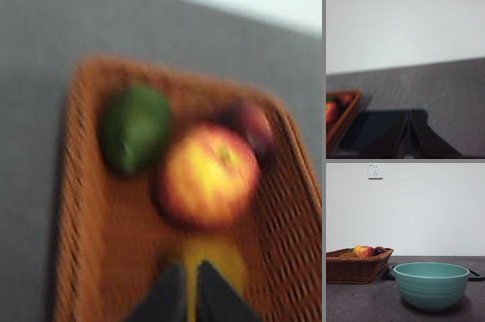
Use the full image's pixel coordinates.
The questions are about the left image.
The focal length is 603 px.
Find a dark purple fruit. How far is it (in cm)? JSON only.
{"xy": [253, 123], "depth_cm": 47.6}
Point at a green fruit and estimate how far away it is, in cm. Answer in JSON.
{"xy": [135, 128], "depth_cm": 44.7}
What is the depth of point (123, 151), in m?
0.444
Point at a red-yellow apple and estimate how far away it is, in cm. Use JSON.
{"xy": [208, 173], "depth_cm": 41.5}
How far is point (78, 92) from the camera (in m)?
0.446
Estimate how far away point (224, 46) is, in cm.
71.5
